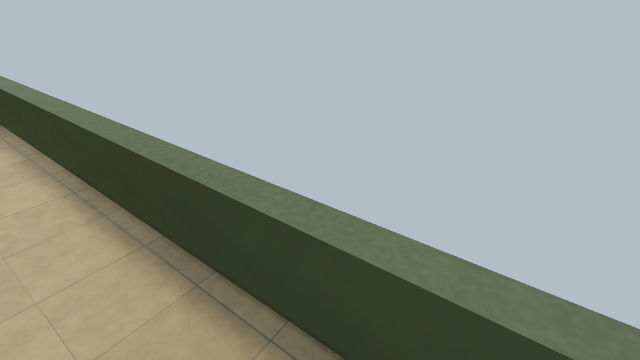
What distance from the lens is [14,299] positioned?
1.82 meters

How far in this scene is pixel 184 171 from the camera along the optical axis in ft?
6.05

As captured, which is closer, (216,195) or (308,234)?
(308,234)

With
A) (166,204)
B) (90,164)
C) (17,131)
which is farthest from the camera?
(17,131)

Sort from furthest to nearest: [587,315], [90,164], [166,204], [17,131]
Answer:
[17,131] > [90,164] > [166,204] > [587,315]

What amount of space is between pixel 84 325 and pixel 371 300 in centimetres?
162.7

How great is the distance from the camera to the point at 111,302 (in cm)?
181.6

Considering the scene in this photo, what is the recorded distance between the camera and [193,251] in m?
2.15

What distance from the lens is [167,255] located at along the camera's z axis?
2.18m

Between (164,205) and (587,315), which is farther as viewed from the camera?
(164,205)

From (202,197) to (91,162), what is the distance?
1.71 meters

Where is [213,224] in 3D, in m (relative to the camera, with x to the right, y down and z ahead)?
(-0.649, 0.271, 1.817)

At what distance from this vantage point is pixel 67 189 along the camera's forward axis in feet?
9.74

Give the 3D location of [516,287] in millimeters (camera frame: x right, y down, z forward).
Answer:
(719, 393, 1091)

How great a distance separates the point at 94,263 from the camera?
2.10 meters

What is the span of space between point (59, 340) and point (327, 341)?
4.707 ft

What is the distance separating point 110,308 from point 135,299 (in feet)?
0.43

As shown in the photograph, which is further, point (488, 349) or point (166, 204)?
point (166, 204)

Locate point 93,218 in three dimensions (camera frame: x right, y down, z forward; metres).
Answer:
(-1.943, 0.330, 2.558)

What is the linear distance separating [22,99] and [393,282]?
14.293 feet

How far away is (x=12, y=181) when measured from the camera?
3.08 metres

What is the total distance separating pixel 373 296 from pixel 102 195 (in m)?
2.87

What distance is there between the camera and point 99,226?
8.083 ft
